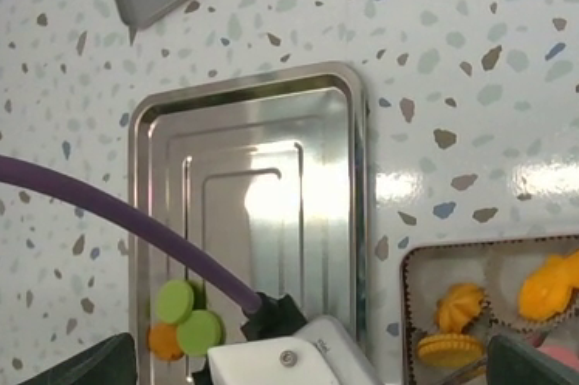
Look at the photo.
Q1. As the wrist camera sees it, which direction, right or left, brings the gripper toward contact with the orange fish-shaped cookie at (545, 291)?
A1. right

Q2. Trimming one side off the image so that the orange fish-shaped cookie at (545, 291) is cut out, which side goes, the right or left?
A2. right

